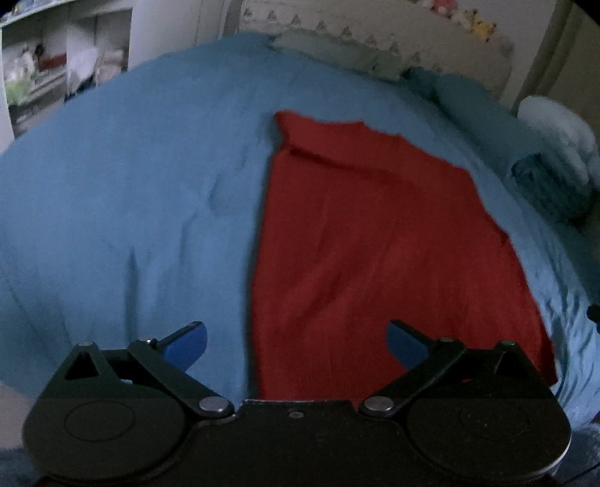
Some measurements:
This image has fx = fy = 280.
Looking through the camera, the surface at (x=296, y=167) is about 0.377 metres away.
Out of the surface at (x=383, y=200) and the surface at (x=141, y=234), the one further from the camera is the surface at (x=383, y=200).
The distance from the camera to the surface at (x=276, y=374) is 0.199 metres.
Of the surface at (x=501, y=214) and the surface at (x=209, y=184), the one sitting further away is the surface at (x=501, y=214).
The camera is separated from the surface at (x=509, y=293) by 0.326 metres.
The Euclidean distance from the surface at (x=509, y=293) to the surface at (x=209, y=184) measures 0.449 metres.
